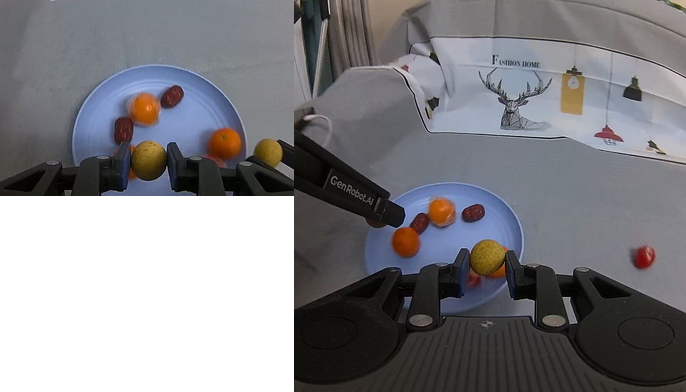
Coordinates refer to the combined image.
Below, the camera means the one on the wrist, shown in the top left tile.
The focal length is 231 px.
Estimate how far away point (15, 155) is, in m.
0.207
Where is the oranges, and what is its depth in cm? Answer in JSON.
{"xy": [224, 144], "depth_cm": 24.1}
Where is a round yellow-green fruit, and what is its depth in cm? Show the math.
Location: (148, 160)
Edges: (148, 140), (148, 181)
Span in pixels = 181 - 140 = 41 px
Actual span: about 2.4 cm
Distance = focal length * actual span / span in pixels = 231 * 2.4 / 41 = 13.5 cm
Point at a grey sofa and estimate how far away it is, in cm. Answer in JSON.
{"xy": [188, 34], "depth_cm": 36.0}
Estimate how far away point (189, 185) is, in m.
0.096
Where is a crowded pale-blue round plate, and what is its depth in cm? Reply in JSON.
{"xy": [203, 89], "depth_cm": 28.9}
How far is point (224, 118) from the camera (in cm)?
27.5
